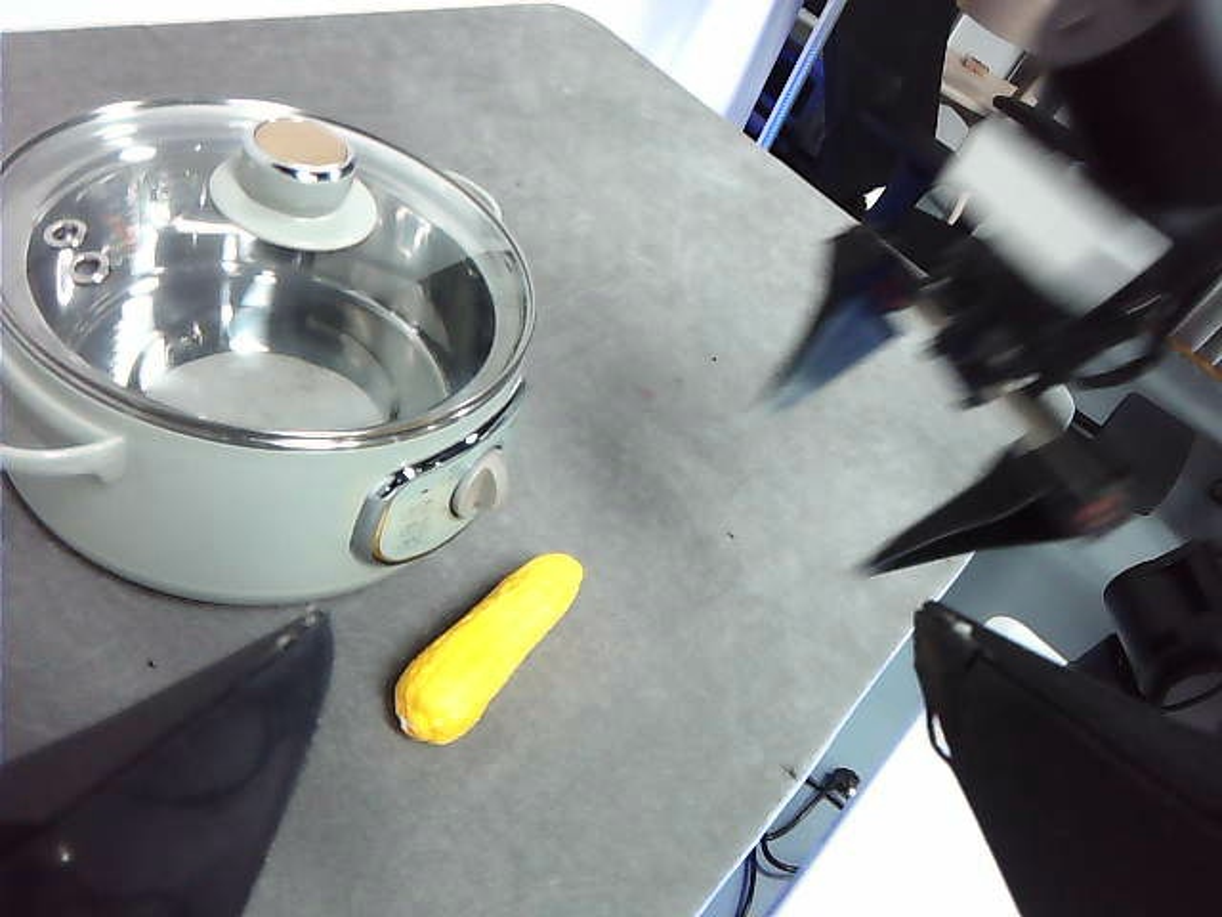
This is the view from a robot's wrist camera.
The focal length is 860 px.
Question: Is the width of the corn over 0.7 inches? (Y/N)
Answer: Y

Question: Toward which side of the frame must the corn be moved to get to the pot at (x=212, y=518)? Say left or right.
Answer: left

